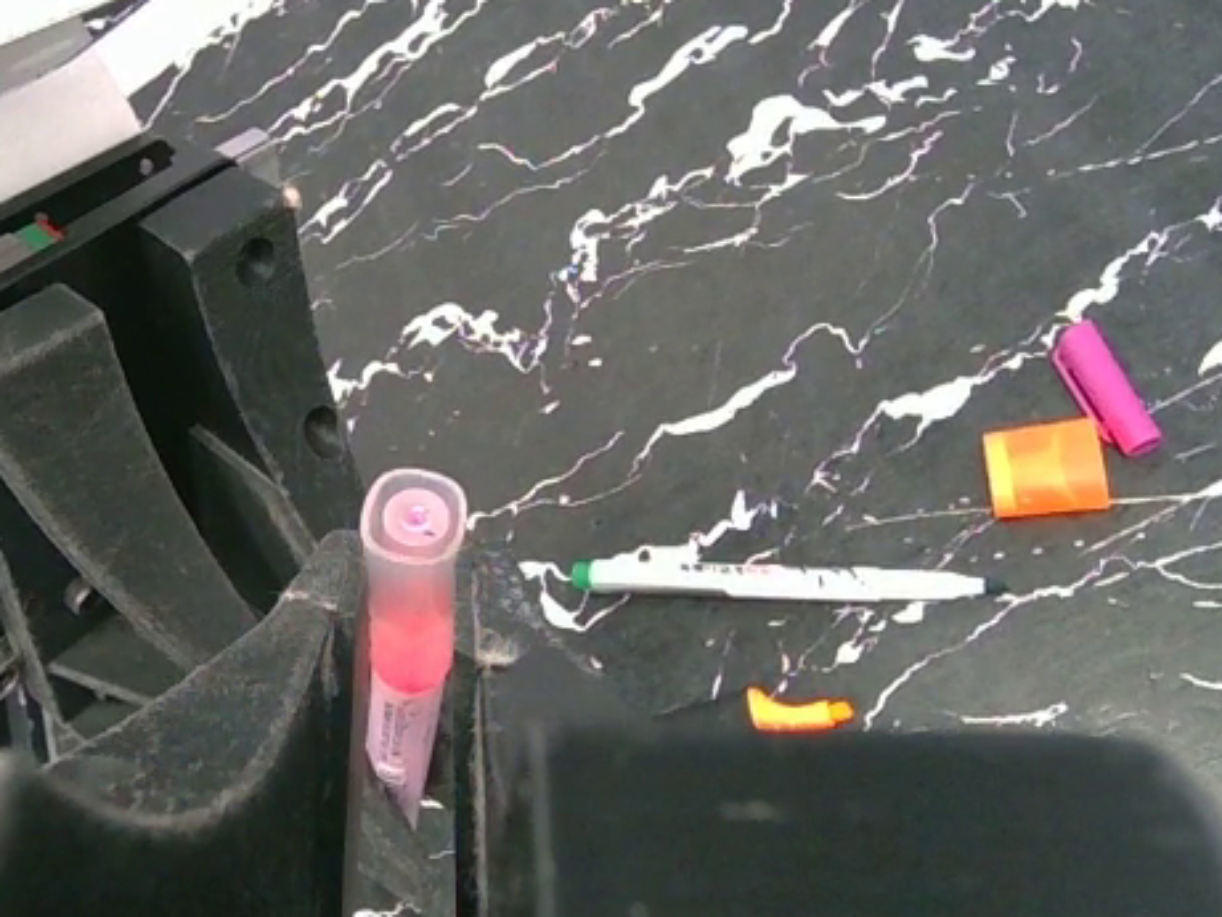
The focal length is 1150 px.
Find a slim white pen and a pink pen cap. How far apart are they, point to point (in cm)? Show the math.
Slim white pen: at (849, 584), depth ~ 35.0 cm
Pink pen cap: at (1085, 359), depth ~ 33.9 cm
Difference across the image ~ 9.5 cm
Depth difference = 35.0 - 33.9 = 1.1 cm
Straight-line distance = sqrt(difference across the image**2 + depth difference**2) = sqrt(9.5**2 + 1.1**2) = 9.6 cm
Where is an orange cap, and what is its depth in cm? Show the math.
Position in the image: (1045, 478)
Edges: (1040, 424), (1051, 513)
Span in pixels = sqrt((1051 - 1040)**2 + (513 - 424)**2) = 90 px
True span ~ 2.6 cm
Depth = focal length * true span / span in pixels = 1150 * 2.6 / 90 = 33.2 cm
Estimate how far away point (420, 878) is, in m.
0.198
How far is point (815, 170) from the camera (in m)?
0.415
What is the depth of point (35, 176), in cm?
17.0
